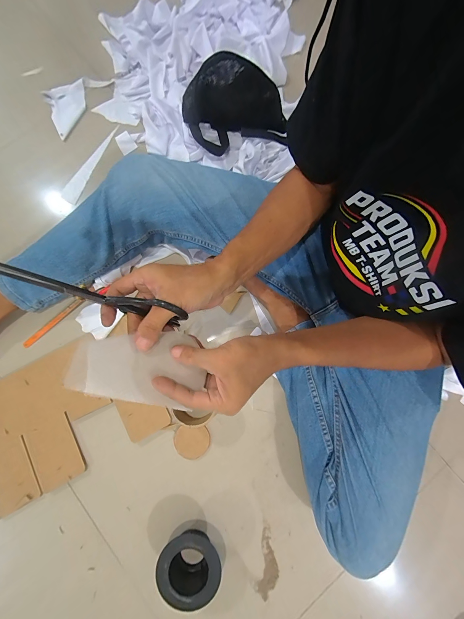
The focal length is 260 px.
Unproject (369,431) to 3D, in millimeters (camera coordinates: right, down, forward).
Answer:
(217, 193, 407)

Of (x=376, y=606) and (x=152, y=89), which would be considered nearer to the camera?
(x=376, y=606)

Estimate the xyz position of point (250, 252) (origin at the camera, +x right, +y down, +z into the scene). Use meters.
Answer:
(0.023, -0.072, 0.325)

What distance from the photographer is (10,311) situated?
0.535 meters

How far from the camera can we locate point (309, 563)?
482 mm

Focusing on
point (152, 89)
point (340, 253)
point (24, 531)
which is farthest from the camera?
point (152, 89)

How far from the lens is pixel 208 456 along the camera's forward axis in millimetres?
513

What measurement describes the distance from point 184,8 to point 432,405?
1089 mm

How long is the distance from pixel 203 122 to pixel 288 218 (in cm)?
44.0

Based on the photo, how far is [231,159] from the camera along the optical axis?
0.626 meters

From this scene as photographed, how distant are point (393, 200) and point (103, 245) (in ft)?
1.558

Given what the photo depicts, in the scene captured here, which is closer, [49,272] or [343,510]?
[343,510]

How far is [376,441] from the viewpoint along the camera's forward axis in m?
0.402

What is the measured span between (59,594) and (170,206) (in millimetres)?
746

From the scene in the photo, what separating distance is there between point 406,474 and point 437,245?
13.69 inches

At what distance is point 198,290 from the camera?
0.957 ft

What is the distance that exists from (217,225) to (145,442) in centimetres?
44.7

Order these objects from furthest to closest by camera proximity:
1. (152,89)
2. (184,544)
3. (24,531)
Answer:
(152,89)
(24,531)
(184,544)

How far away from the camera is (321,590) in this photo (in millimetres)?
477

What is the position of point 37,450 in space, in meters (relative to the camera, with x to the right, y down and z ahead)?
(-0.387, 0.281, 0.512)

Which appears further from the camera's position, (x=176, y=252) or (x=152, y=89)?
(x=152, y=89)

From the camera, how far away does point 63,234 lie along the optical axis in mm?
486

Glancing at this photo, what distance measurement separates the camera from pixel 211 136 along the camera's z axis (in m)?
0.645
